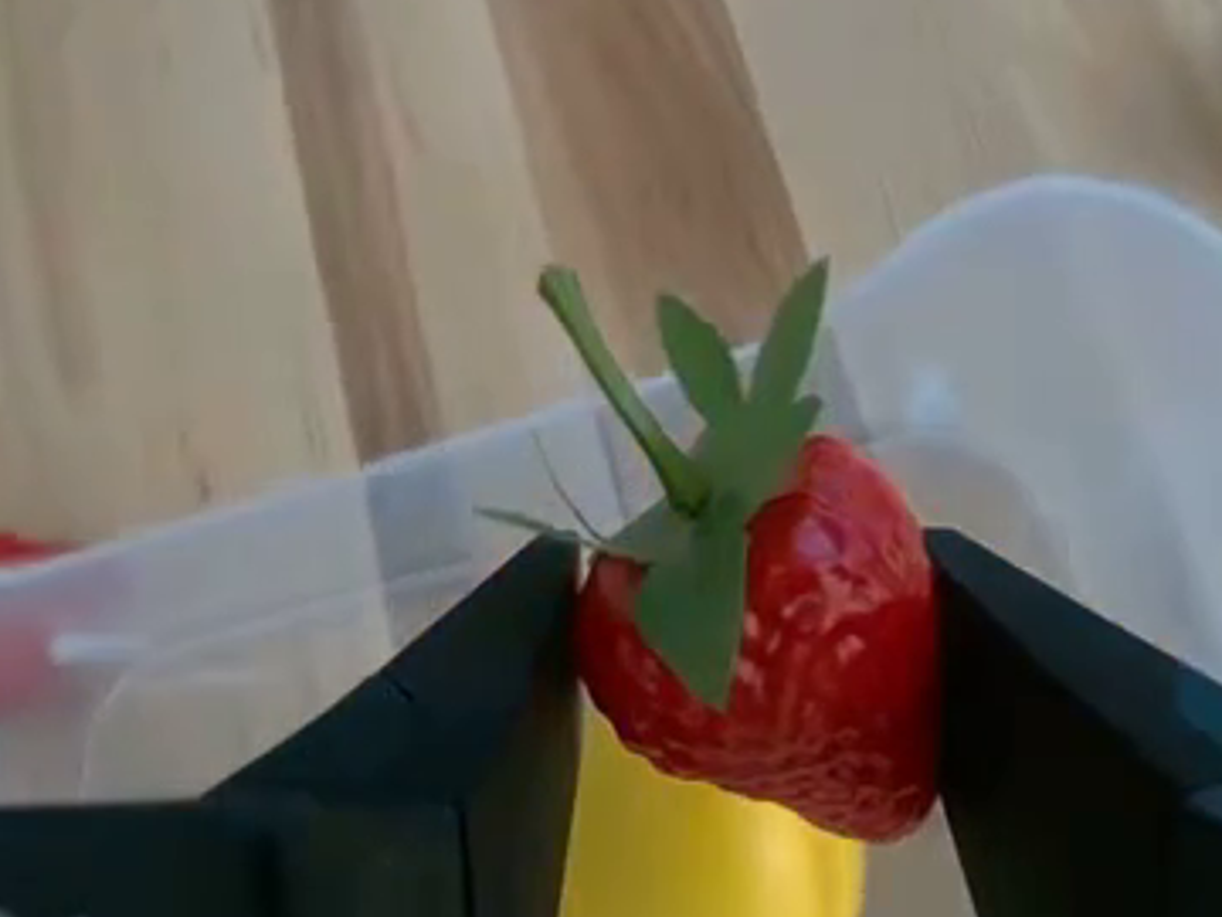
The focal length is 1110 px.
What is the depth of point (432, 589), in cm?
19.4
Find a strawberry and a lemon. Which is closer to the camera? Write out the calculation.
Strawberry: pixel (758, 596), depth ≈ 8.6 cm
Lemon: pixel (714, 888), depth ≈ 13.4 cm
Compare the depths: 8.6 < 13.4
Closer: strawberry
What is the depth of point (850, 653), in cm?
8.5
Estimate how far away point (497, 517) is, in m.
0.191
